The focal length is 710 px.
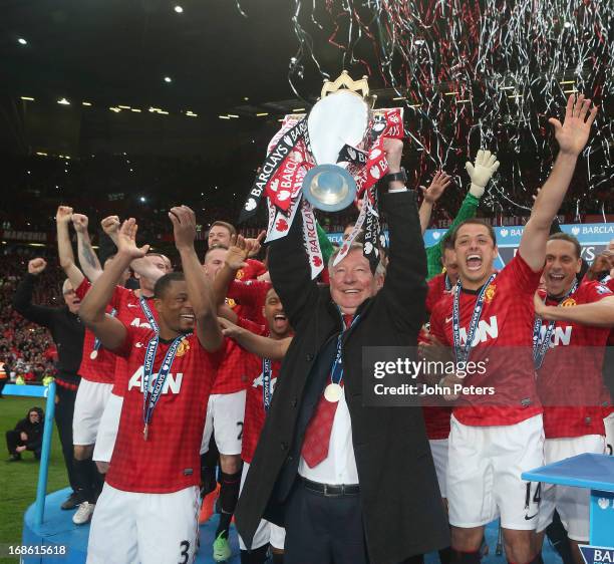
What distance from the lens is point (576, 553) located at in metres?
3.35

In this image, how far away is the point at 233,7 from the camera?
14555 millimetres

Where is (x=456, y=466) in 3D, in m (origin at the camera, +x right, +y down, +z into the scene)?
(0.67, 0.82, 3.14)

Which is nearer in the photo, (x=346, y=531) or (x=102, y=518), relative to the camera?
(x=346, y=531)

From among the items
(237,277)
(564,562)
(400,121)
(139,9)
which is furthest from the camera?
(139,9)

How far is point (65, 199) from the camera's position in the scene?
2884 centimetres

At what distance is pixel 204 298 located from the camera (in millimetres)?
2889

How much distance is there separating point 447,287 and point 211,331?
1.85m

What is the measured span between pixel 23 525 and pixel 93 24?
1378 centimetres

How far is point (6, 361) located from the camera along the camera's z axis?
22.3 m

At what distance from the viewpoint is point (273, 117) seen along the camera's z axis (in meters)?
26.3

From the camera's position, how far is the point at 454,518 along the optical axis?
124 inches

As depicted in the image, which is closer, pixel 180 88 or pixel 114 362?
pixel 114 362

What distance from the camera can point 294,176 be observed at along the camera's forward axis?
2.76 metres

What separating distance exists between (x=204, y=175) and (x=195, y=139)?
2.02 metres

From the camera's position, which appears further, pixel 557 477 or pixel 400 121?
pixel 400 121

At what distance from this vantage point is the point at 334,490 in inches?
93.4

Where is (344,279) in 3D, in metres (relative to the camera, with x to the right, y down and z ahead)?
(0.14, -0.01, 2.63)

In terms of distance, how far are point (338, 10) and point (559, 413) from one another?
11.8 metres

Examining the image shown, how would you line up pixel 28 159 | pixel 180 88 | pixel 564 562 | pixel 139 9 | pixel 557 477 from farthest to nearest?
pixel 28 159 > pixel 180 88 > pixel 139 9 > pixel 564 562 > pixel 557 477

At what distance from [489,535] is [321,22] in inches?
473

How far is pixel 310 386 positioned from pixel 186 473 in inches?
35.3

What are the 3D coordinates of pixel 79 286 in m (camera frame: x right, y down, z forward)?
(-1.38, 0.03, 4.30)
